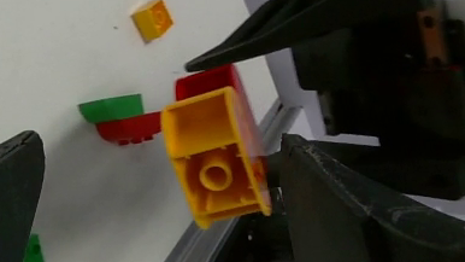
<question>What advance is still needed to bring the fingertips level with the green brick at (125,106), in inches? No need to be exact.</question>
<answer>6</answer>
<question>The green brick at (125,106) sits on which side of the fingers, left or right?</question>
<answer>left</answer>
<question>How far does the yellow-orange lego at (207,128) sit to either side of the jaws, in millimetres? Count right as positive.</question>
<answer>19</answer>
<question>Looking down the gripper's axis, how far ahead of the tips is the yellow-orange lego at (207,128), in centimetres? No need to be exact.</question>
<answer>4</answer>
